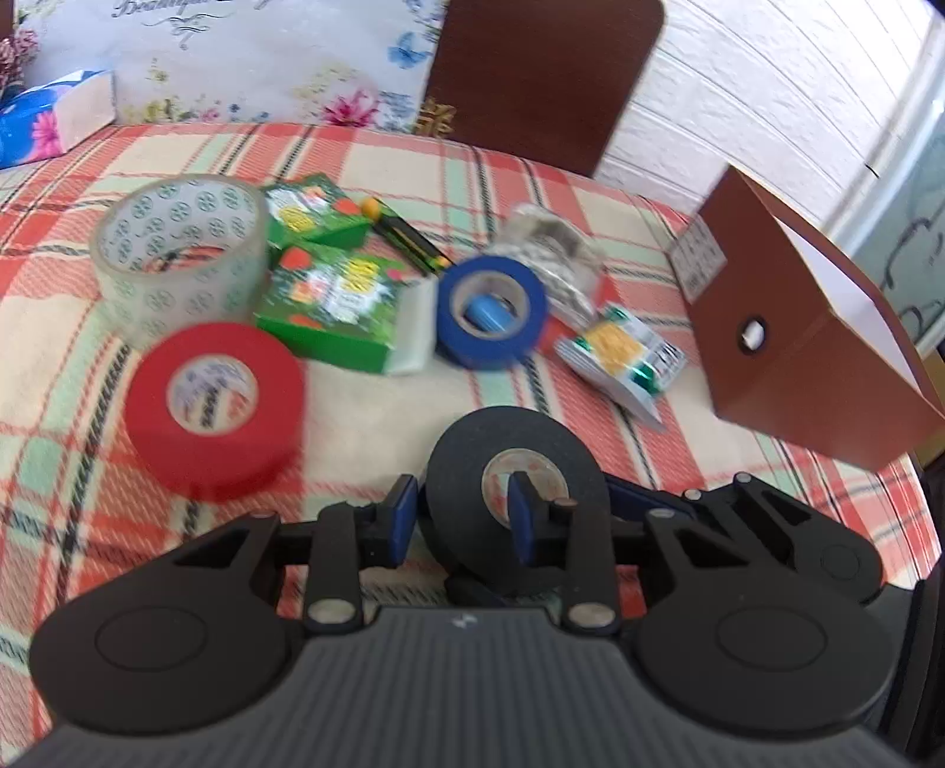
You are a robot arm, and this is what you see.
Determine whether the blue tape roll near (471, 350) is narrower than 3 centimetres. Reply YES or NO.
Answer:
NO.
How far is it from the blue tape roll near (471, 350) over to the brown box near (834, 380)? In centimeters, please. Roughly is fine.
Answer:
22 centimetres
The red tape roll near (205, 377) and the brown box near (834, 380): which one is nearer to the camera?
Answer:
Going with the red tape roll.
